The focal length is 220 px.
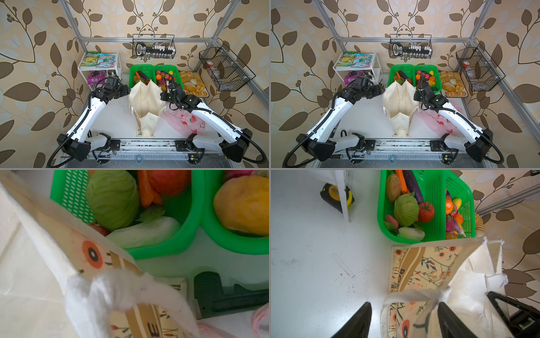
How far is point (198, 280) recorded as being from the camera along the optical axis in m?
0.312

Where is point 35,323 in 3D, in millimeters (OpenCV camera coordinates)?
(-110, 73, 248)

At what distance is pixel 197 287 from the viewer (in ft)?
1.013

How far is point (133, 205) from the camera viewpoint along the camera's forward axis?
0.365 meters

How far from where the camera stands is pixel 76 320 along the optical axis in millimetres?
83

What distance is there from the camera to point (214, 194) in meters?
0.278

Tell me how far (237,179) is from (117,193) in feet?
0.556

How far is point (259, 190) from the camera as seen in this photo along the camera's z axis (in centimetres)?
21.8

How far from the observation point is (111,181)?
0.346 meters

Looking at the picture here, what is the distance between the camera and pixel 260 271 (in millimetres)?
295

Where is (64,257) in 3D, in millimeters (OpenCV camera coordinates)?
(-29, 2, 96)

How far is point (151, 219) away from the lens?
353 mm

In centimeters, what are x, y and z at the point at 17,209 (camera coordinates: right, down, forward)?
(-5.1, -1.8, 10.2)
